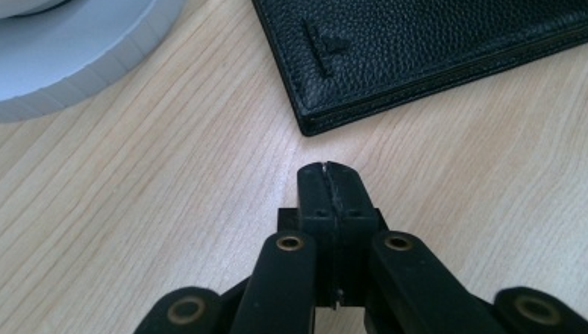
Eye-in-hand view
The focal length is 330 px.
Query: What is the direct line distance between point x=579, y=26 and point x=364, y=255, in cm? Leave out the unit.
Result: 13.6
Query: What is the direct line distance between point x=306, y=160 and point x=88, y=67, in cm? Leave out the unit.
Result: 9.7
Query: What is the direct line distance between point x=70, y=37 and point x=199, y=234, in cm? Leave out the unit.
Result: 10.0
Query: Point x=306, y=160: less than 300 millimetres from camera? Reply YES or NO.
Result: YES
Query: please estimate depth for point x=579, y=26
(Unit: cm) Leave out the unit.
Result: 13.3
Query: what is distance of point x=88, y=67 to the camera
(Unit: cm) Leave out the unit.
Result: 13.4
